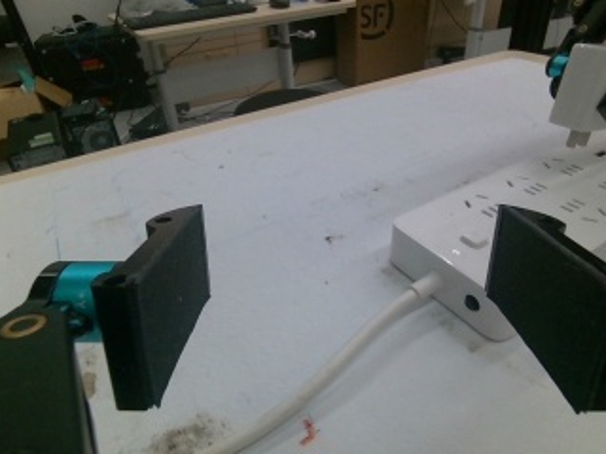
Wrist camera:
the charger at (586,89)/the point at (508,84) farther from lens	the point at (508,84)
the power strip at (557,201) distance from lens	0.253 m
larger camera distance the point at (415,59) or the point at (256,328)	the point at (415,59)
the point at (542,235) camera range	0.087 m
the point at (533,161)/the point at (453,84) farther from lens	the point at (453,84)
range to the point at (228,297)	0.250 m
